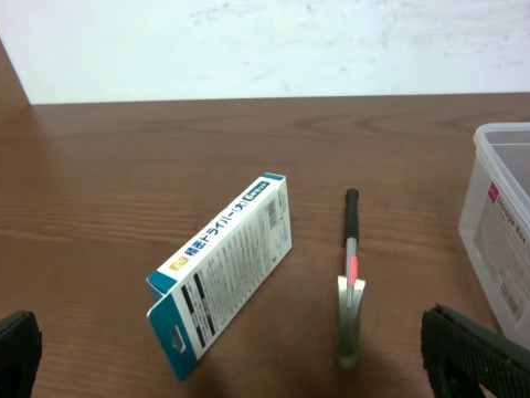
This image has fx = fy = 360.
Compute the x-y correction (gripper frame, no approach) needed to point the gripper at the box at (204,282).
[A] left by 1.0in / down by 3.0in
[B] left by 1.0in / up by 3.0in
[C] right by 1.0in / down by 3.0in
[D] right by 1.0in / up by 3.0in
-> A
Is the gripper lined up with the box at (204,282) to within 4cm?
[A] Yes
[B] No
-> B
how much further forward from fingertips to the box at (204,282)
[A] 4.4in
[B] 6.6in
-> A
